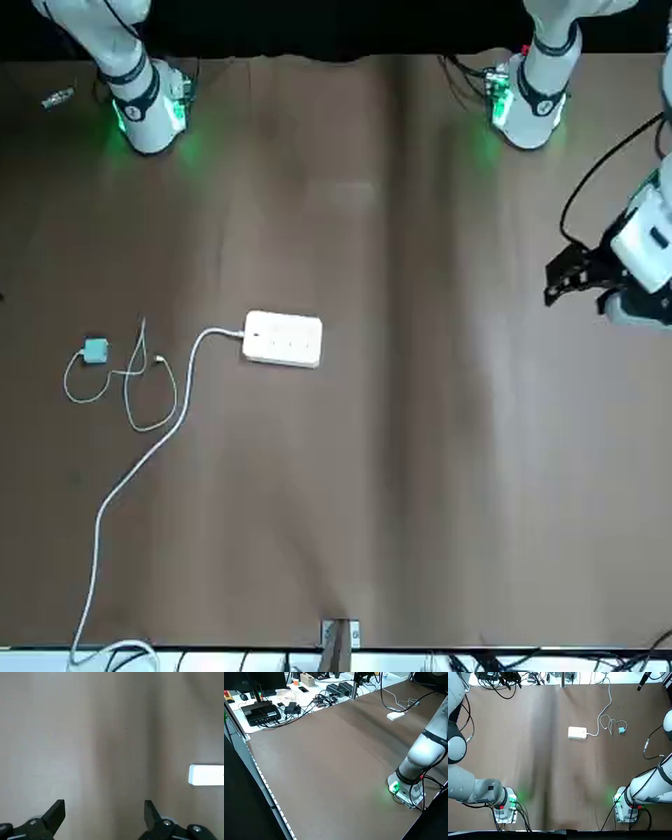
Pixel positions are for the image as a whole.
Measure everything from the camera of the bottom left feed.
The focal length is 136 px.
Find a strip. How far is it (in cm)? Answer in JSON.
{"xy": [206, 775], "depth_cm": 57.5}
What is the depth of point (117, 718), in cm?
51.8
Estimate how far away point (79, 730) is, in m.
0.50
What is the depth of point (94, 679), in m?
0.49
